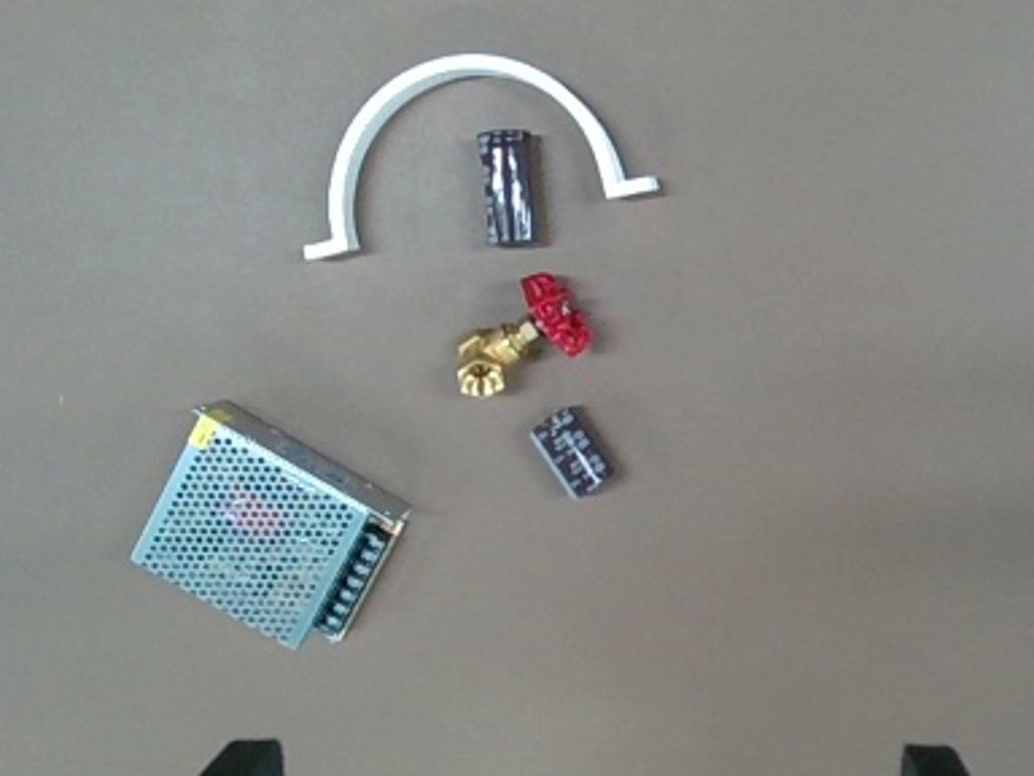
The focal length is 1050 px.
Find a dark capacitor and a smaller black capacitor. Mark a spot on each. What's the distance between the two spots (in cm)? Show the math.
Dark capacitor: at (507, 187), depth ≈ 57.1 cm
Smaller black capacitor: at (572, 456), depth ≈ 58.9 cm
Gap in the image plane ≈ 15.2 cm
Depth gap = 58.9 - 57.1 = 1.8 cm
Total distance = sqrt(gap in the image plane^2 + depth gap^2) = sqrt(15.2^2 + 1.8^2) = 15.3 cm
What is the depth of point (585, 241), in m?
0.60
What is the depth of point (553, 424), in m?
0.59
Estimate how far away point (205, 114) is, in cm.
59.4
